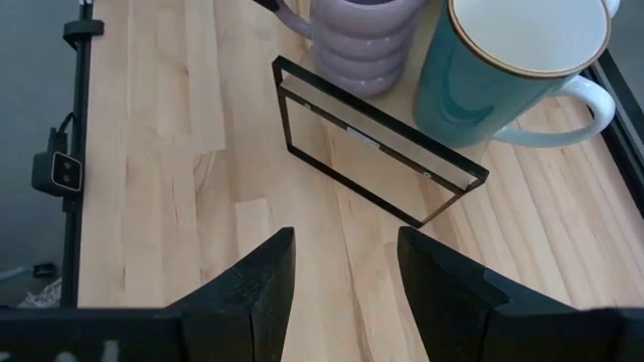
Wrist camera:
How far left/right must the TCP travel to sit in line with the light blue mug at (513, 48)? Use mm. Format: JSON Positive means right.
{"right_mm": 102}

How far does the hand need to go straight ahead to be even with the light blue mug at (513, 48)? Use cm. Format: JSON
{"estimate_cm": 10.6}

